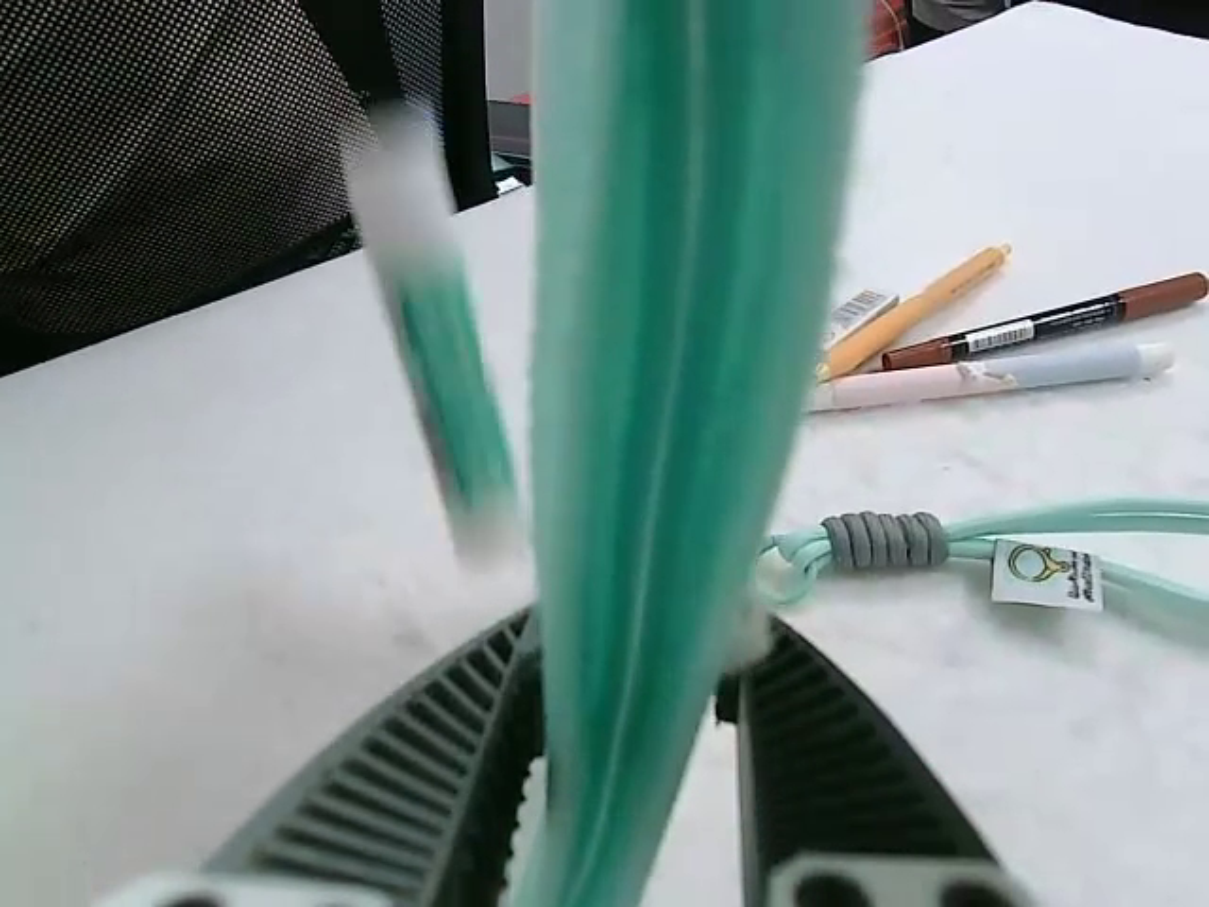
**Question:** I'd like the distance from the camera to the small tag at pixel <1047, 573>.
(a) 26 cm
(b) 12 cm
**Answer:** a

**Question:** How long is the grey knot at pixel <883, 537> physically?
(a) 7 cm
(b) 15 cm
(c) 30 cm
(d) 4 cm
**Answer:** d

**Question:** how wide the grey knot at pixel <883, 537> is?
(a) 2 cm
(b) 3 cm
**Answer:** a

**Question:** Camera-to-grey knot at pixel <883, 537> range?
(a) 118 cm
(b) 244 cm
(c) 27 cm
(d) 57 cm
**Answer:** c

